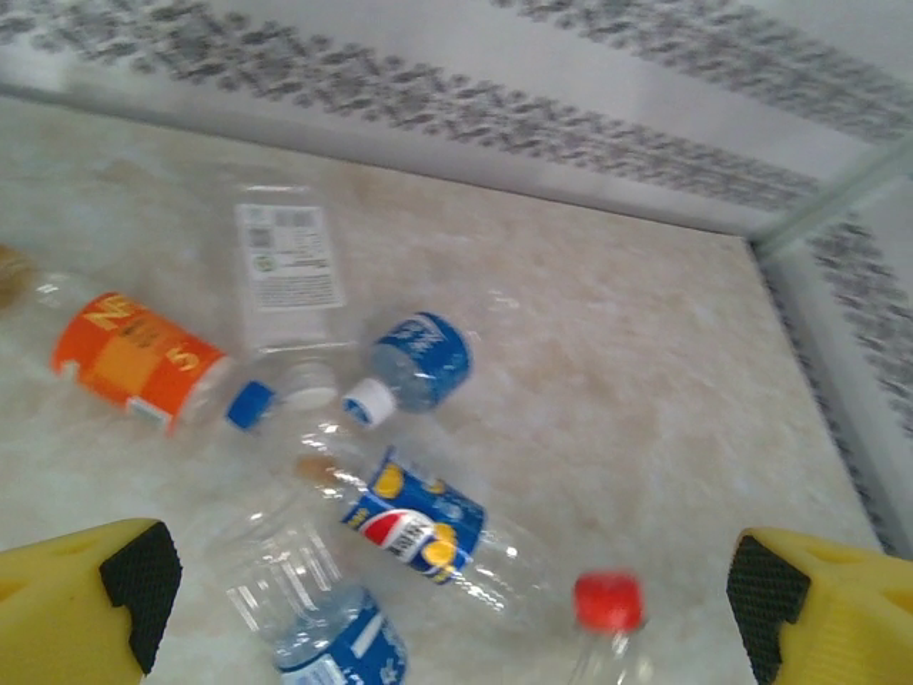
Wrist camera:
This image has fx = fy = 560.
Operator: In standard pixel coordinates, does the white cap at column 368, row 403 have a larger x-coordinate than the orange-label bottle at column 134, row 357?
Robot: yes
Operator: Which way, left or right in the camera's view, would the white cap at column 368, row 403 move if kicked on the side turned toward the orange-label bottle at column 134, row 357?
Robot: right
